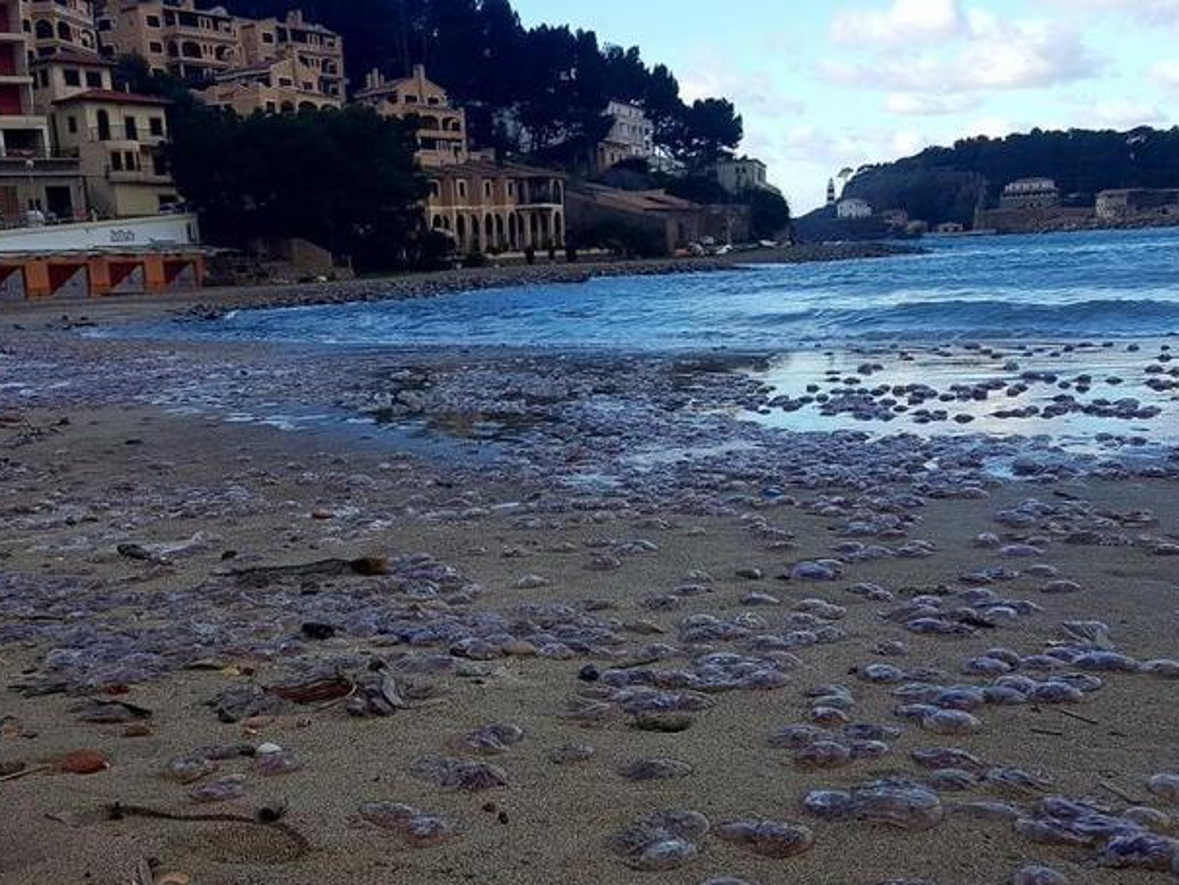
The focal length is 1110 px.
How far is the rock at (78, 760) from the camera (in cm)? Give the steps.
Opposite edges: (56, 762), (108, 762)
Real size ≈ 18.0 cm
Apparent size = 108 − 56 = 52 px
Distance from the camera = focal length × real size / apparent size = 1110 × 18.0 / 52 = 384.2 cm
